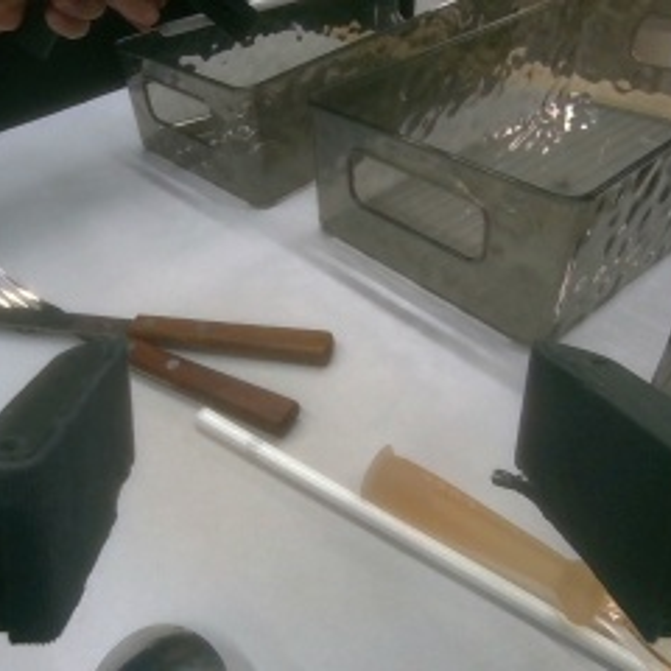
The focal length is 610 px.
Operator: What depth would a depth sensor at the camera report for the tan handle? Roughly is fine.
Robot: About 20 cm
